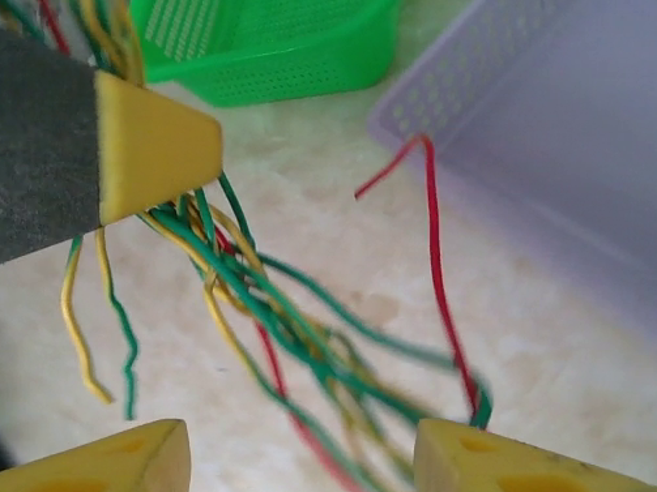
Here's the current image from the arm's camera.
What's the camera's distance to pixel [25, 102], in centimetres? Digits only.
11

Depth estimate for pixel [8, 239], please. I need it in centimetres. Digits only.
11

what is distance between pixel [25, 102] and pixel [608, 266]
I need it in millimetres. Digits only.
325

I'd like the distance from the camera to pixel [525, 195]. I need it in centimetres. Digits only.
36

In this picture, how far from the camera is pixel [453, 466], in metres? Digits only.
0.07

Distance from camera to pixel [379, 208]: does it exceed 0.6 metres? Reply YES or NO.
NO.

